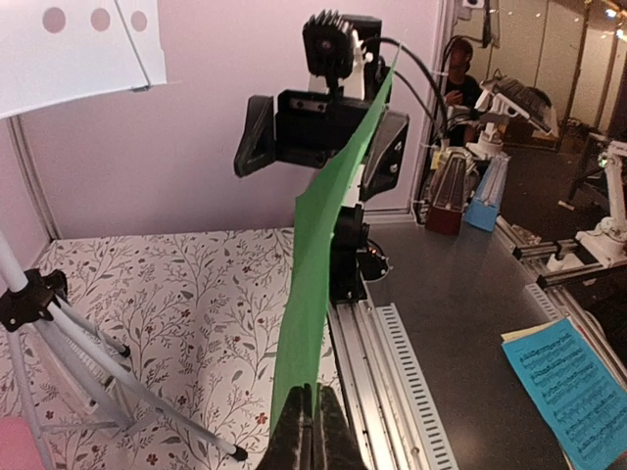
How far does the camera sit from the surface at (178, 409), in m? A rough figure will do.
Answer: 0.42
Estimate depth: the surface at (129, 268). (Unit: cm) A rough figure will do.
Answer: 66
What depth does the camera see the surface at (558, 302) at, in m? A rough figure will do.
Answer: 0.60
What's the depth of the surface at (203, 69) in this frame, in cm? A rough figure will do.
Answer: 62
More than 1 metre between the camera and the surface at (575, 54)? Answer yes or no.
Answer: yes
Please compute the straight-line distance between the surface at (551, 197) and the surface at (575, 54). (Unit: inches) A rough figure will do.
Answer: 96
